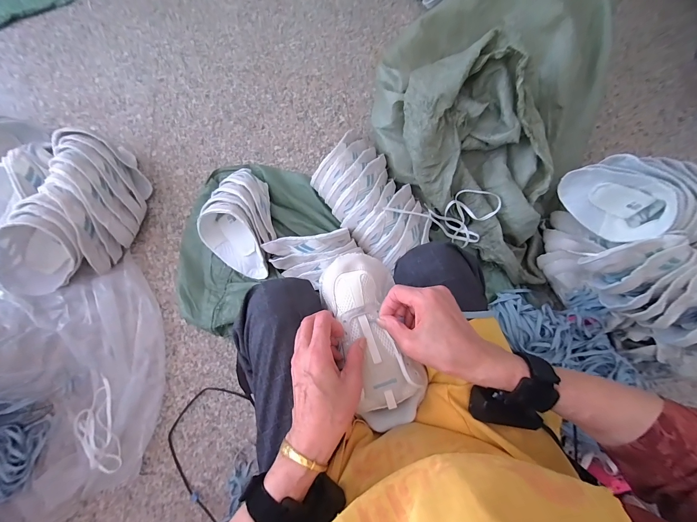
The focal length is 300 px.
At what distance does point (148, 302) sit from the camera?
0.77 m

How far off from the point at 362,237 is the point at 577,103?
67.9cm

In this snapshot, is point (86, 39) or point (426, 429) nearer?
point (426, 429)

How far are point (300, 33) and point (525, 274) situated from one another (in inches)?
42.16

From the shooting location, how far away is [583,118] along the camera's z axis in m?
0.86

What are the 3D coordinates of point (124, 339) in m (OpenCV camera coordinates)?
(-0.564, 0.198, 0.759)

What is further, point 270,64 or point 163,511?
point 270,64

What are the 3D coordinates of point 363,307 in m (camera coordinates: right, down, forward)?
(0.018, 0.059, 0.382)

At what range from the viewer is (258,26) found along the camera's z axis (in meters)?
1.05

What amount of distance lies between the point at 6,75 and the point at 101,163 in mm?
633

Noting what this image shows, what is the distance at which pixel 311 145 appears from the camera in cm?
93.8

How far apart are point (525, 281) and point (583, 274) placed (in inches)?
4.85

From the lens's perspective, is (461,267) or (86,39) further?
(86,39)

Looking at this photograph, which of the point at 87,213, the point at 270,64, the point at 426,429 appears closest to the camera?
the point at 426,429

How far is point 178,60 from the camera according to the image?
100.0cm

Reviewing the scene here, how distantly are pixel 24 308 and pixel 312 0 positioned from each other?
1.29 meters

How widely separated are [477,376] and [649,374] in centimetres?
88.6

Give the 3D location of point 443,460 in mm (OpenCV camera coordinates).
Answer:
(78, 163, 246)

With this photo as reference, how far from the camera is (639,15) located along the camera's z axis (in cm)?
106.8

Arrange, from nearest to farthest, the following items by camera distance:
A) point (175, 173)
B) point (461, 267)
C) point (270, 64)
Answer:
point (461, 267)
point (175, 173)
point (270, 64)

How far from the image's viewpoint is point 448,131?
2.434 feet

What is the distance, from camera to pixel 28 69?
0.98 m

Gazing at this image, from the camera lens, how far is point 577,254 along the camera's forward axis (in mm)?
767
